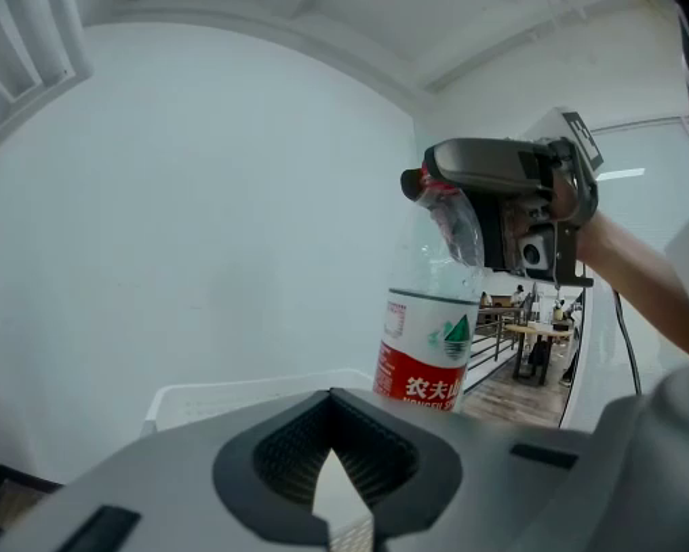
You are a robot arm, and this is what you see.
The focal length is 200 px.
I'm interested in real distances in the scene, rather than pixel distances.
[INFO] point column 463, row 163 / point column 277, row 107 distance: 111 cm
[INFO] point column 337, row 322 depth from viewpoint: 98 cm
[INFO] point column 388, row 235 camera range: 119 cm
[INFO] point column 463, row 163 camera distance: 11 cm
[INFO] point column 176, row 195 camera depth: 60 cm
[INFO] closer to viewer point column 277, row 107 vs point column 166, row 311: Point column 166, row 311
